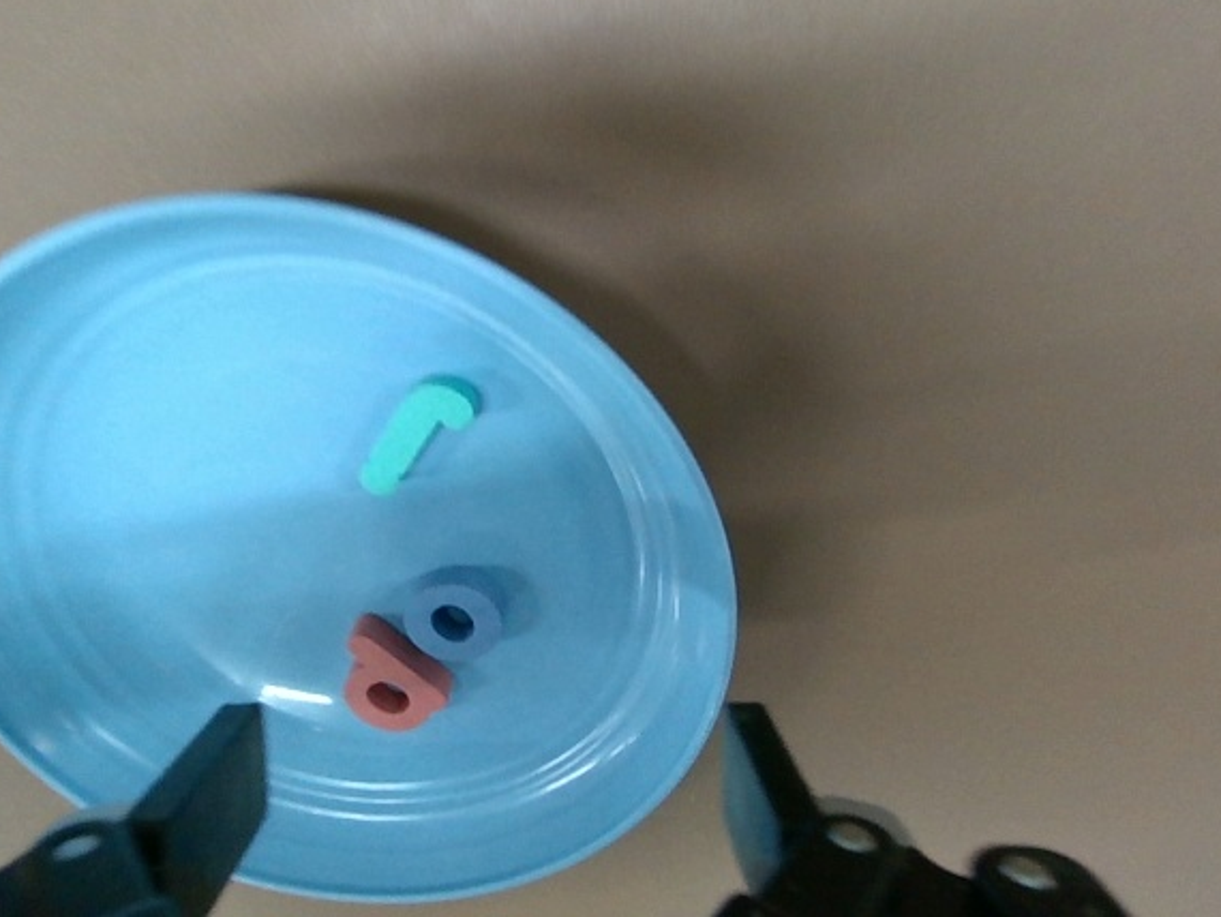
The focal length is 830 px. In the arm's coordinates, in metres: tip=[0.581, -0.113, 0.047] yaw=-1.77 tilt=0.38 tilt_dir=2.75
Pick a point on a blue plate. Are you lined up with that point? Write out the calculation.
Blue plate: pixel (50, 427)
Going straight down, the gripper lands at: (520, 578)
Offset right in the image ≈ -0.110 m
Offset up in the image ≈ 0.042 m
Image right, in the arm's axes = (cos(yaw), sin(yaw)) = (cos(-1.77), sin(-1.77)) = (-0.198, -0.980)
Image up, in the arm's axes = (-sin(yaw), cos(yaw)) = (0.980, -0.198)
Move = offset right × image right + offset up × image up = -0.110 × (-0.198, -0.980) + 0.042 × (0.980, -0.198) = (0.063, 0.099) m
New position = tip + move = (0.581, -0.113) + (0.063, 0.099) = (0.644, -0.014) m
Length of the move = √(0.063² + 0.099²) = 0.117 m
Lined up (within 0.02 m)? 0.117 ≥ 0.02, so no
